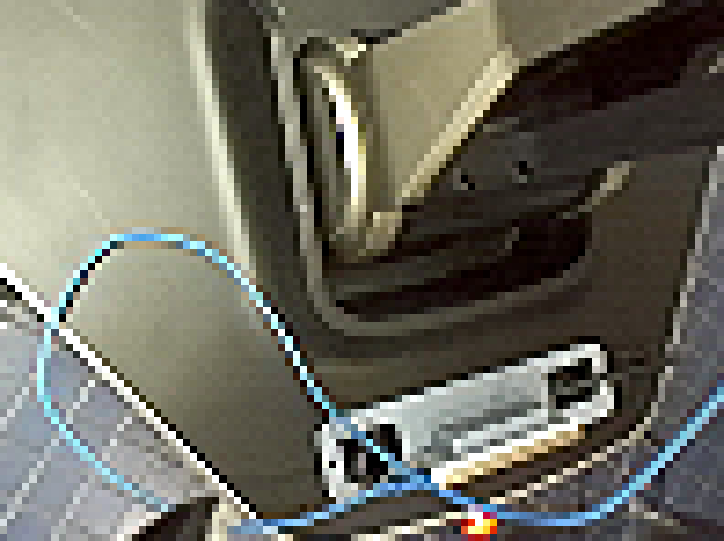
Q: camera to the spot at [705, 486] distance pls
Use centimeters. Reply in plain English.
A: The spot at [705, 486] sits 106.5 centimeters from the camera.
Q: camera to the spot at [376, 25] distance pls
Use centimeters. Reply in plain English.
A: The spot at [376, 25] sits 45.1 centimeters from the camera.
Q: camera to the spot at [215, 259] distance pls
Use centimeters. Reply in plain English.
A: The spot at [215, 259] sits 36.3 centimeters from the camera.
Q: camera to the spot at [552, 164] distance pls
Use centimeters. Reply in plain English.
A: The spot at [552, 164] sits 25.4 centimeters from the camera.
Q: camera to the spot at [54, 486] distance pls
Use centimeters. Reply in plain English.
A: The spot at [54, 486] sits 63.6 centimeters from the camera.
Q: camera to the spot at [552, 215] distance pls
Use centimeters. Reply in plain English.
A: The spot at [552, 215] sits 41.9 centimeters from the camera.
